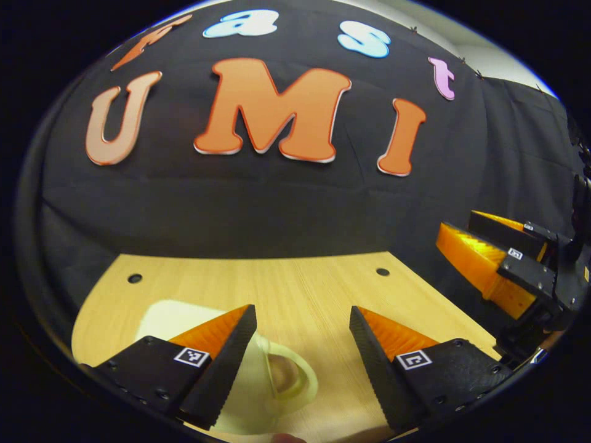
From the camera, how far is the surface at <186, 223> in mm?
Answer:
545 mm or so.
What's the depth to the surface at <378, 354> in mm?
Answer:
The camera is 74 mm from the surface at <378, 354>.
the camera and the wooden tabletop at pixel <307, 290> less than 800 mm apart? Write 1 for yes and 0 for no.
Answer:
1
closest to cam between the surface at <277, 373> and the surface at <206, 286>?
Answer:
The surface at <277, 373> is in front.
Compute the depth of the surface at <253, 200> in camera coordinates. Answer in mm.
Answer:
About 560 mm from the camera.
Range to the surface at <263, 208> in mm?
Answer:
Roughly 582 mm from the viewpoint.
